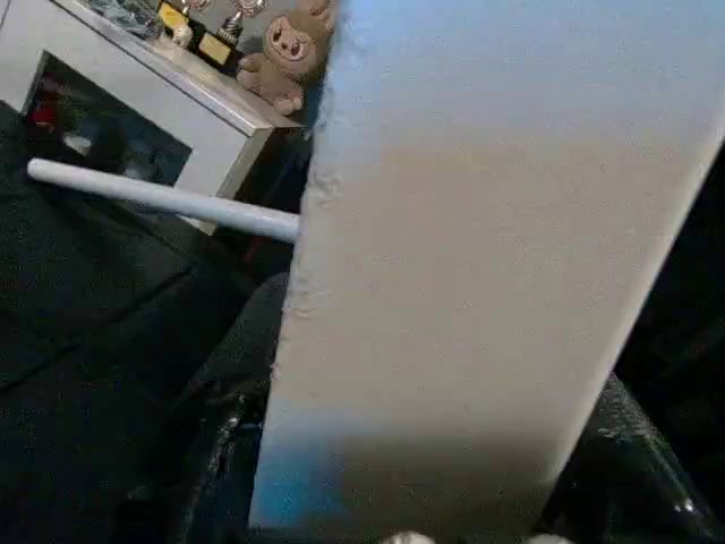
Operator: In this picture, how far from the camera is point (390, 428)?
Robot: 64 mm
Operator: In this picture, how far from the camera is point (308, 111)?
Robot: 895 mm
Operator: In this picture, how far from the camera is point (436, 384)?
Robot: 61 mm
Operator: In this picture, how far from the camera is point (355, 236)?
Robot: 53 mm
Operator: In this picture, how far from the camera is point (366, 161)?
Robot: 50 mm
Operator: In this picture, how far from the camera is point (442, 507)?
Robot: 69 mm
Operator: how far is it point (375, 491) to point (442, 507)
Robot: 11 mm
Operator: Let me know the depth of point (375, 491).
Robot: 68 mm
